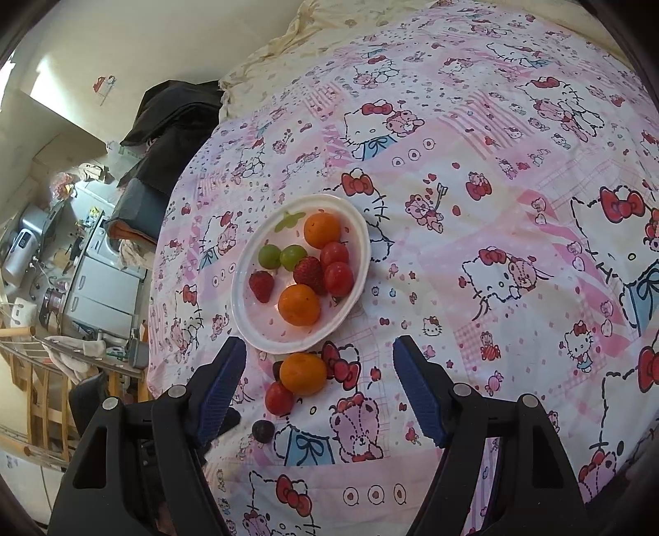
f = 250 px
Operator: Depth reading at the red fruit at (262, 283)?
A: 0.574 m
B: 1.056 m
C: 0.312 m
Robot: C
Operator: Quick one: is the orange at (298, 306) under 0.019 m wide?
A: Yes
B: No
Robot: B
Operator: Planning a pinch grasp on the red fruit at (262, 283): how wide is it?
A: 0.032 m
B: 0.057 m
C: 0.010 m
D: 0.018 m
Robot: A
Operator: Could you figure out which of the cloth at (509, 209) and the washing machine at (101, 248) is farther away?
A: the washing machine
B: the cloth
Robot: A
